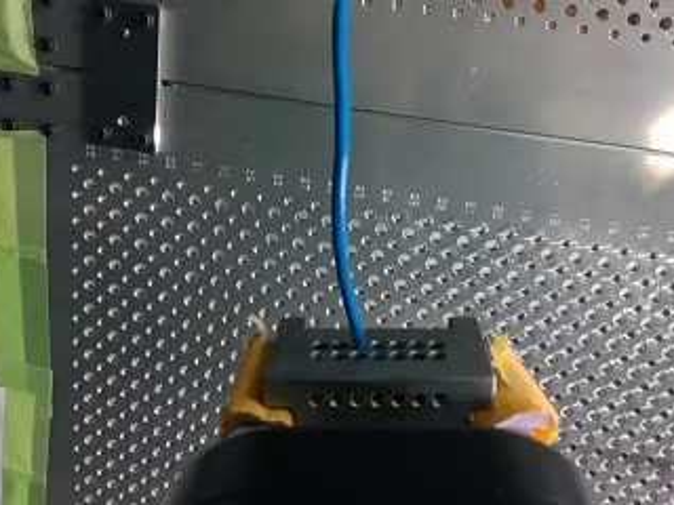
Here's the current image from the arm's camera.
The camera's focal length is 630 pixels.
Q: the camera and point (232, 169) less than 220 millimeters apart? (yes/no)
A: No
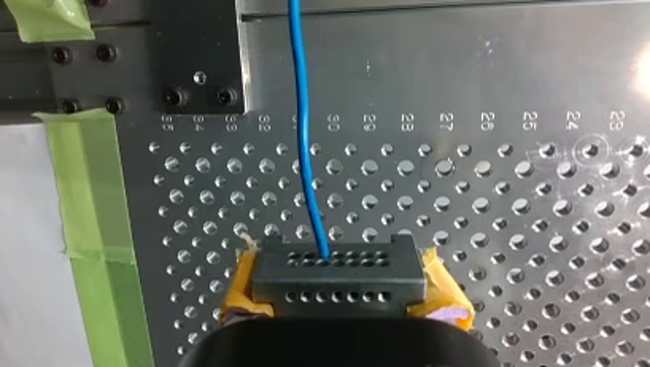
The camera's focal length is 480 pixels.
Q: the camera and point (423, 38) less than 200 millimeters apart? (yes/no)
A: No
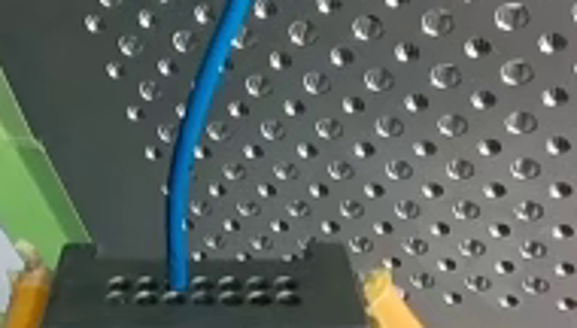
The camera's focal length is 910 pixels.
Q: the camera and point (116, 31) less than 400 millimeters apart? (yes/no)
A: Yes
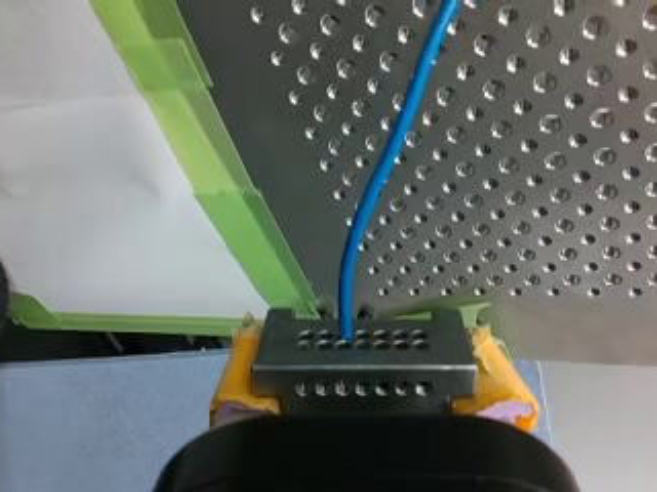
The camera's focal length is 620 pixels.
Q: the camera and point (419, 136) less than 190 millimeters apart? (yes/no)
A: No
